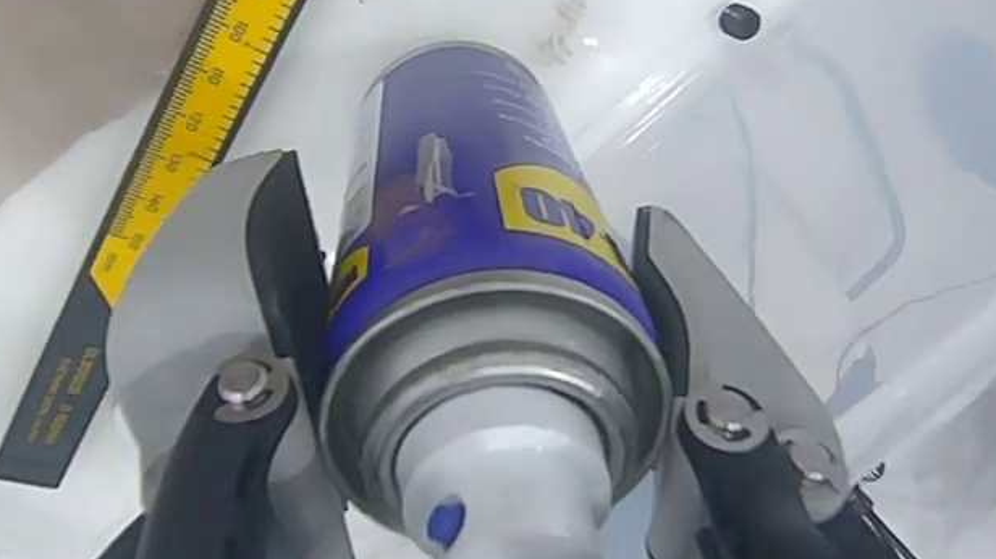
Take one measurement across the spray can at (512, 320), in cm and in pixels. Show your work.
Actual size ≈ 4.3 cm
Edge pixels: (320, 413), (626, 266)
Apparent size = √((626 − 320)² + (413 − 266)²) = 339 px
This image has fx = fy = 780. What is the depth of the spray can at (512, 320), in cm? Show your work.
Depth = focal length × actual size / apparent size = 780 × 4.3 / 339 = 9.9 cm
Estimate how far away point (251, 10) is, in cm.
14.6
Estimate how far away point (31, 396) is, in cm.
17.2
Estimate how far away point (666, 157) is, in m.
0.20
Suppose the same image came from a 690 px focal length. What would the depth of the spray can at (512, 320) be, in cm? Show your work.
Depth = focal length × actual size / apparent size = 690 × 4.3 / 339 = 8.8 cm
